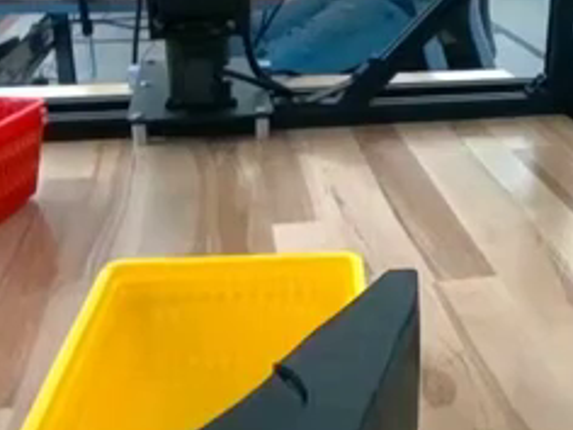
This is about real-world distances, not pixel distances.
Straight-line distance, the spot at pixel (86, 146) to the spot at pixel (409, 173): 27 centimetres.
The camera sees the spot at pixel (518, 317) at a depth of 43 centimetres.
The range from the camera to the spot at pixel (202, 409) is 37 centimetres.
The distance between the lens and the spot at pixel (66, 261) is 52 centimetres.
The spot at pixel (282, 285) appears at a camera distance of 37 centimetres.
The spot at pixel (188, 144) has a depth from the camera of 70 centimetres.
In this image, the depth of the spot at pixel (86, 146) is roughly 70 centimetres.
The distance between the lens and the spot at pixel (409, 173) is 63 centimetres.
